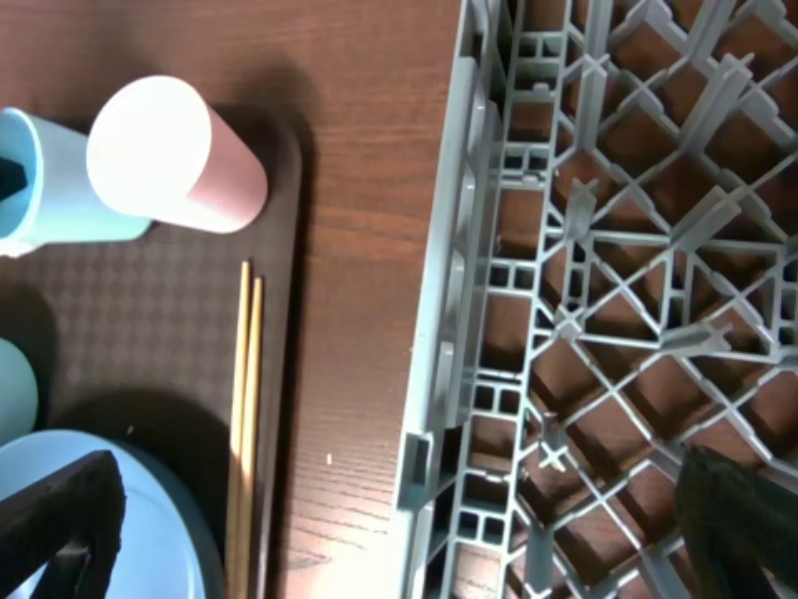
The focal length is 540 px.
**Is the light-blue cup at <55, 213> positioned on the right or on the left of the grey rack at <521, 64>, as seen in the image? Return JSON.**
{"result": "left"}

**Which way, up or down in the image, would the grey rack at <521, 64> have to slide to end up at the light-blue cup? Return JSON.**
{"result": "down"}

